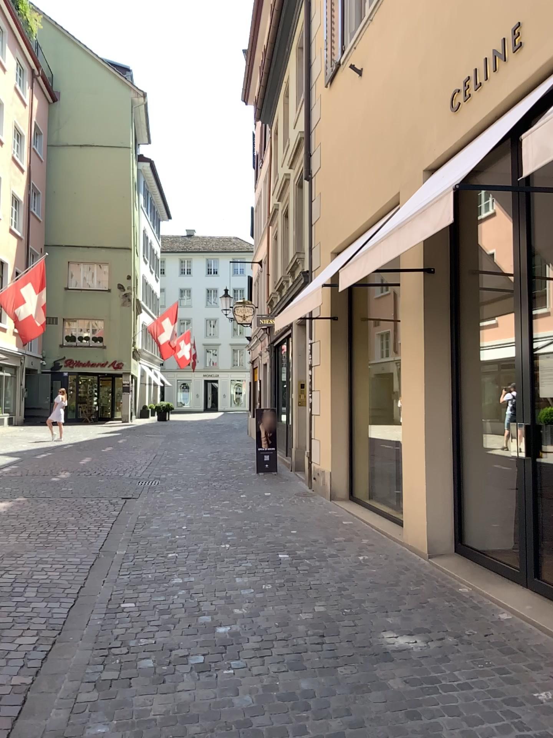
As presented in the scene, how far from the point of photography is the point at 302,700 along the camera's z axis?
2977mm

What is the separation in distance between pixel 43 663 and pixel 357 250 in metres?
3.42

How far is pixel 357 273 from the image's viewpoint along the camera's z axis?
4.64 m

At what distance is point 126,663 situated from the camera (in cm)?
344

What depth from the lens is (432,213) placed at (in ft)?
12.1

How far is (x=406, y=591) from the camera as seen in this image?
4.49 meters

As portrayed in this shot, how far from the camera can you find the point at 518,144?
276 centimetres

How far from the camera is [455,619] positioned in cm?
394

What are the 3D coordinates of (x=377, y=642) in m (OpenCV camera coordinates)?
(0.58, 1.62, 3.61)

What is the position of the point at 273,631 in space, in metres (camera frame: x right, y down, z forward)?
(-0.03, 1.64, 3.81)

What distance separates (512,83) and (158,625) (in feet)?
14.1

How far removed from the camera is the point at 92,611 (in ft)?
13.8

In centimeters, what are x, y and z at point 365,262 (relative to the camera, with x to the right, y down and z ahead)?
(65, -77, 451)

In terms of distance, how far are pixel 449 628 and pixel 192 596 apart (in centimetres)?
180

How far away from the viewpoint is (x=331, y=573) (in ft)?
16.1
